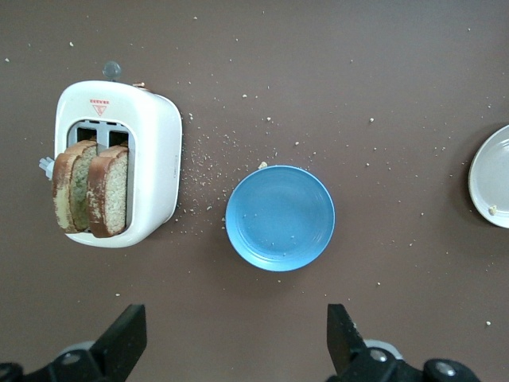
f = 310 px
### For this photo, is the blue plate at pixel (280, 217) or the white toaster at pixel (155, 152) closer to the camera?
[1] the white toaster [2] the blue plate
1

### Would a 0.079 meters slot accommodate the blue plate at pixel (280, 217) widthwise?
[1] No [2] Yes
1

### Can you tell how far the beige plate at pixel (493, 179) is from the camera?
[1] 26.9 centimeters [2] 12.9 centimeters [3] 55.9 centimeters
3

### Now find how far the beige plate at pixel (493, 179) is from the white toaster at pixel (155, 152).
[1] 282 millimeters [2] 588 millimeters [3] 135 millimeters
2

